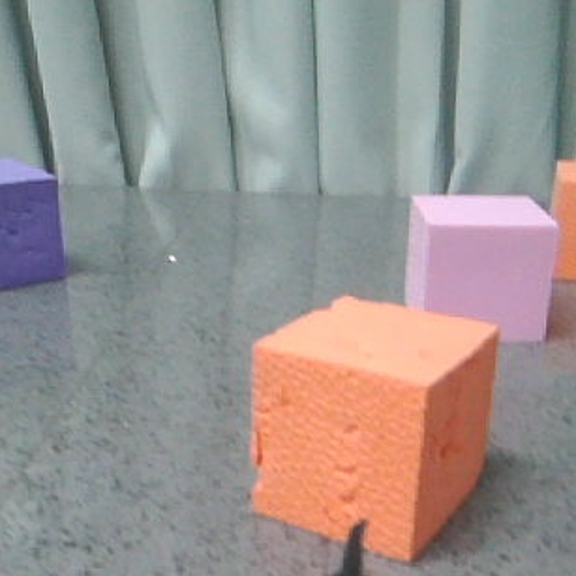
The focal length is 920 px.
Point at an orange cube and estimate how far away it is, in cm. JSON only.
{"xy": [374, 393], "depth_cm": 27.0}
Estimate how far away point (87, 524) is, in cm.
30.3
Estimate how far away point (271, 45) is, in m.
0.713
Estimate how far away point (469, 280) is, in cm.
44.7
